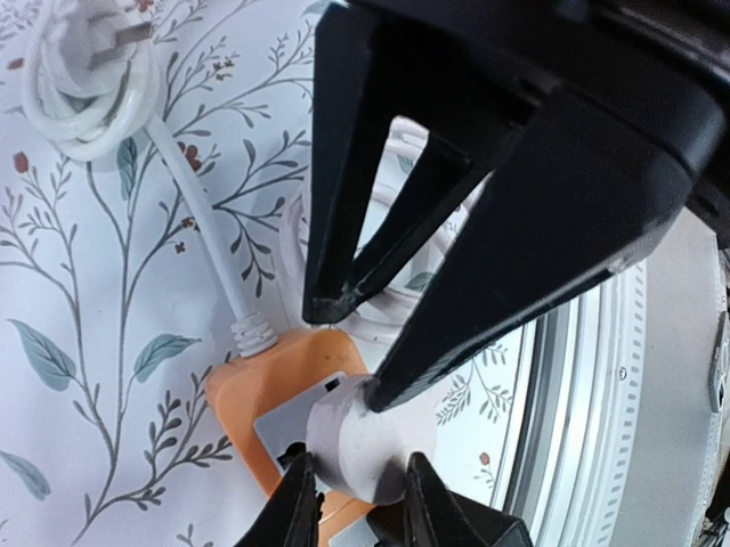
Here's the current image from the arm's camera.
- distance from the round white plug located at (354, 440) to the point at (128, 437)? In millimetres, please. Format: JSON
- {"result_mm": 85}
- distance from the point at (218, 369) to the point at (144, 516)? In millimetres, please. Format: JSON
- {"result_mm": 66}
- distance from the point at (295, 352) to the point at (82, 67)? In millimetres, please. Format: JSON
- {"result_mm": 114}
